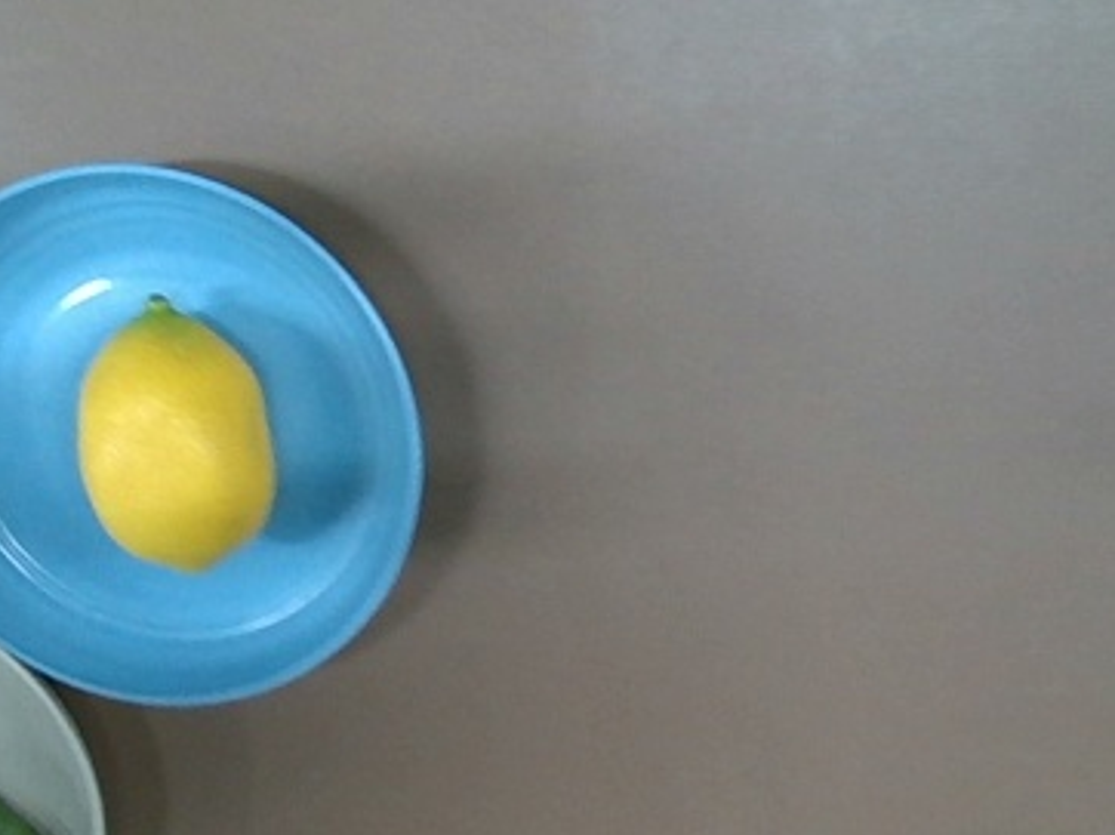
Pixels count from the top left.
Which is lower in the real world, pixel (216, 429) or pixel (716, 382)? pixel (716, 382)
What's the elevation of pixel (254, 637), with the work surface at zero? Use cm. 1.6 centimetres
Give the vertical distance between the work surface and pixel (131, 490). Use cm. 6.5 centimetres
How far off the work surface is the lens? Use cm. 41.3 centimetres
